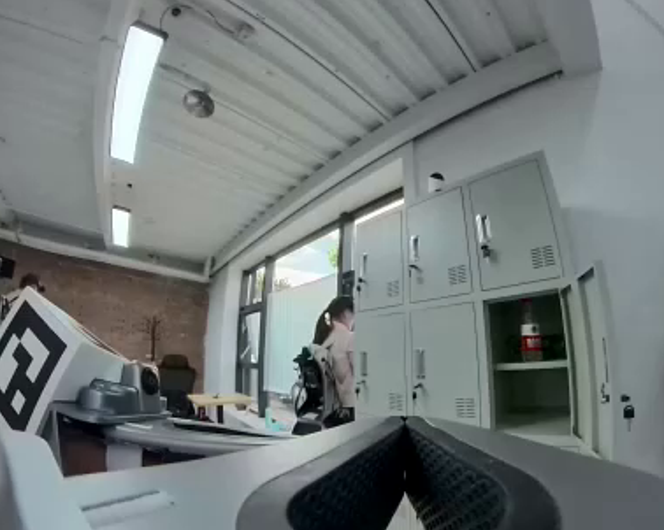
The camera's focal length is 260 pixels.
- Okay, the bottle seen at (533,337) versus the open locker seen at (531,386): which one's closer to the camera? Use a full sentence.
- Between the bottle seen at (533,337) and the open locker seen at (531,386), the lens is nearest to the bottle.
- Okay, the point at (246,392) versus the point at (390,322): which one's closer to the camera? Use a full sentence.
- Between the point at (246,392) and the point at (390,322), the lens is nearest to the point at (390,322).
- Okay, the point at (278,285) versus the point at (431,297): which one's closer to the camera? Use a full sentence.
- Between the point at (278,285) and the point at (431,297), the lens is nearest to the point at (431,297).
